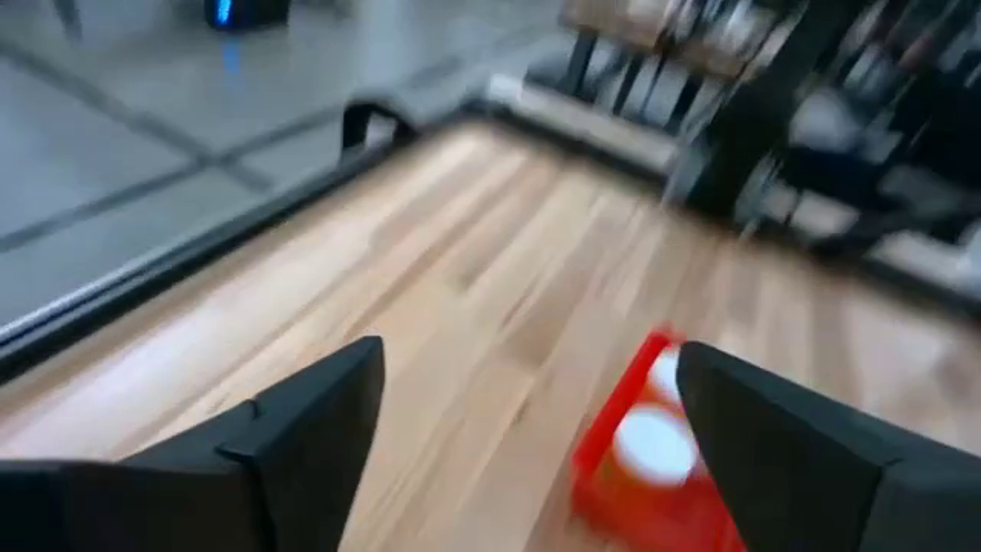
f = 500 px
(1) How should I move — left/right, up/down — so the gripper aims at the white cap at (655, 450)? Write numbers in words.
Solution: Right: eighty-one millimetres / down: one hundred thirty millimetres
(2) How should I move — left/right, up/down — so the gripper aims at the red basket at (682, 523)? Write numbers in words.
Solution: Right: one hundred five millimetres / down: one hundred eighty-seven millimetres
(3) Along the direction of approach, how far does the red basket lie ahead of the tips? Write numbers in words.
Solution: One hundred thirty-six millimetres
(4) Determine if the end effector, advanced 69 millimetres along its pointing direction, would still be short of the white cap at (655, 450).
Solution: Yep
